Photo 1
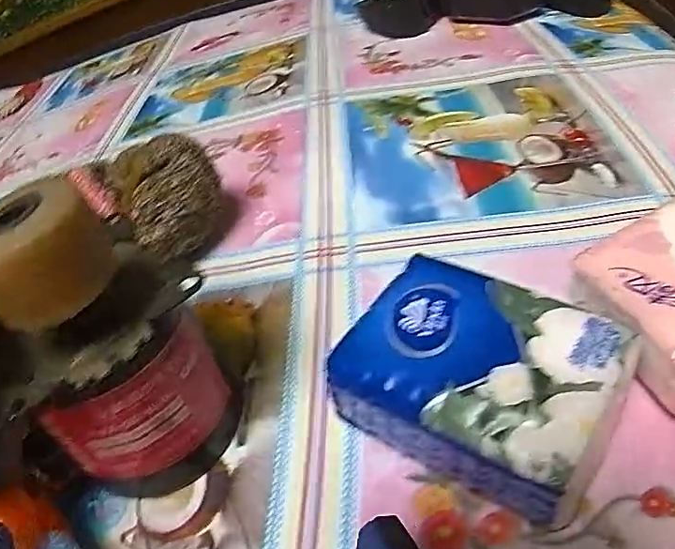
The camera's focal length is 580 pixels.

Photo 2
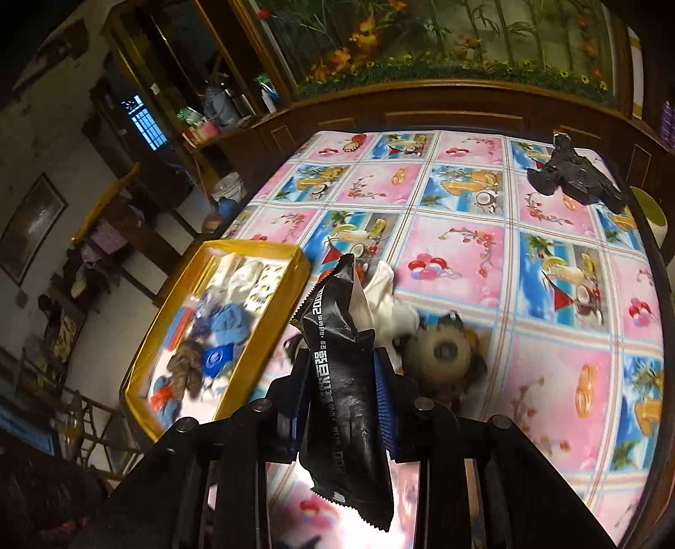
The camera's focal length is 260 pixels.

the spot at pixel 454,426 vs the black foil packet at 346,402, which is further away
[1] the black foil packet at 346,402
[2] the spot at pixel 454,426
1

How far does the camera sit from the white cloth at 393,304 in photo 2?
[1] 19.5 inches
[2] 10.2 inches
2

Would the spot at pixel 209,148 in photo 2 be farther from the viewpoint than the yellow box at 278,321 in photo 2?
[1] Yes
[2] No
1

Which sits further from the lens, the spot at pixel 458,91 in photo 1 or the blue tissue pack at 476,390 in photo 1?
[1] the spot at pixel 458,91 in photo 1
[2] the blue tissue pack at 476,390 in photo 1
1

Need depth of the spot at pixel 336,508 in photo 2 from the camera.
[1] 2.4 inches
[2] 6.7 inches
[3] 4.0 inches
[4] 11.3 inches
2

